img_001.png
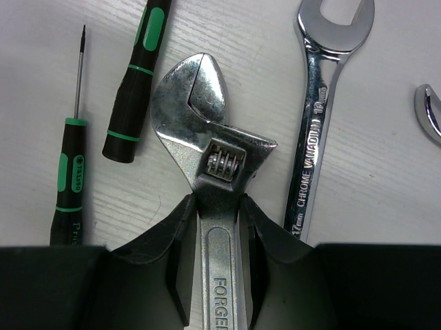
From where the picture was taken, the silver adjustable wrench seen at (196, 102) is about 13.3 centimetres away.
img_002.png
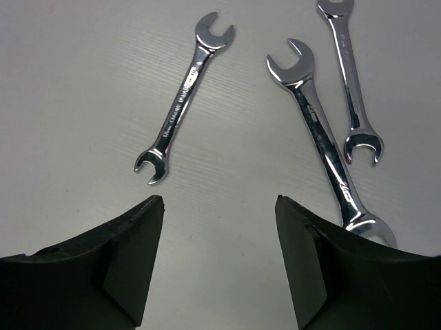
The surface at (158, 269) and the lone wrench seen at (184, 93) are 18.1 centimetres apart.
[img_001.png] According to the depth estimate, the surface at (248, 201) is 12.8 centimetres from the camera.
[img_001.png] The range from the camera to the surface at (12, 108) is 15.1 centimetres.
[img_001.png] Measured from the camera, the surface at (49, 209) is 16.0 centimetres away.
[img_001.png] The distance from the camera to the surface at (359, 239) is 15.5 centimetres.
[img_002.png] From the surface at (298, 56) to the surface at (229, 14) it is 8.0 centimetres.
